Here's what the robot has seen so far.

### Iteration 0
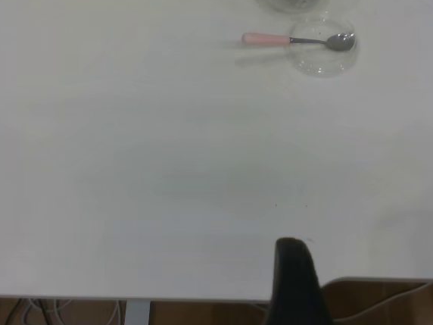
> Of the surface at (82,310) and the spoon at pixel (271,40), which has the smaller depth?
The spoon at pixel (271,40) is the nearer one.
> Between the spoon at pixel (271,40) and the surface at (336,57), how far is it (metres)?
Looks like 0.083 m.
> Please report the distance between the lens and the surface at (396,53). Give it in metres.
Close to 0.576 m.

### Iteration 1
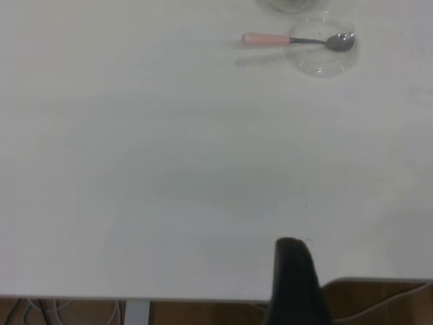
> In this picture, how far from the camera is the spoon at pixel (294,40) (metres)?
About 0.583 m.
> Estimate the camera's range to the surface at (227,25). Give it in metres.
That's 0.597 m.
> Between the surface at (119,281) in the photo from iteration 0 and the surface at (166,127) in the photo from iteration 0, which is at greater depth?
The surface at (166,127) in the photo from iteration 0 is farther.

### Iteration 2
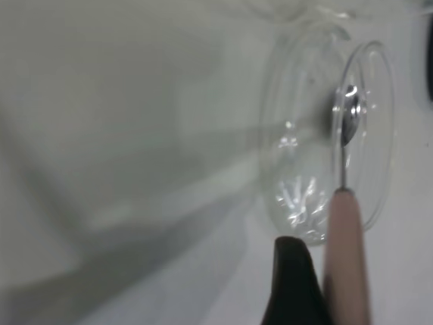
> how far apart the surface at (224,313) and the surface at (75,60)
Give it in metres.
Roughly 0.102 m.
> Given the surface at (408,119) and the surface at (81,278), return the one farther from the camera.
Looks like the surface at (408,119).

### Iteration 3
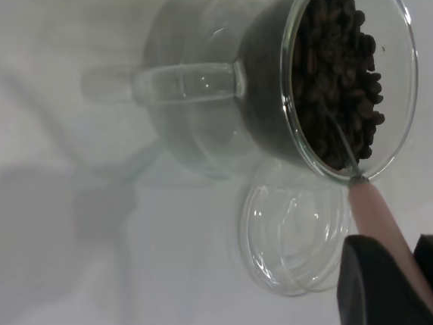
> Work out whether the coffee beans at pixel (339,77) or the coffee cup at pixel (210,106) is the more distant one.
Probably the coffee cup.
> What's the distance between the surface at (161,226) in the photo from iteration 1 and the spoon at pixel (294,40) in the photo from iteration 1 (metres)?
0.288 m or so.
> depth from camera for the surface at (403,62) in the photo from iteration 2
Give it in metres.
About 0.333 m.
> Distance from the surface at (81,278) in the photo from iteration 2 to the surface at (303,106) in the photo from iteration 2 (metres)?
approx 0.128 m
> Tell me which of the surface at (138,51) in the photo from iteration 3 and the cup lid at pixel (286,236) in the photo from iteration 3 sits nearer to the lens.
That's the surface at (138,51) in the photo from iteration 3.
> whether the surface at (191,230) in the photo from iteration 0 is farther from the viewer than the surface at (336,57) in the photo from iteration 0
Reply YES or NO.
NO
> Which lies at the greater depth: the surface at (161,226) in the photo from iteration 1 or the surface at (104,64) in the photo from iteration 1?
The surface at (104,64) in the photo from iteration 1 is the farther one.
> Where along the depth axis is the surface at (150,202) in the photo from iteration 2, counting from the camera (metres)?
It's 0.128 m away.
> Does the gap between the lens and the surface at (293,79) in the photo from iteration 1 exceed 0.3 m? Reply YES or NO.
YES
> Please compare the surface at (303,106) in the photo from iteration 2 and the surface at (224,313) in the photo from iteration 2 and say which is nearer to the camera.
The surface at (224,313) in the photo from iteration 2.
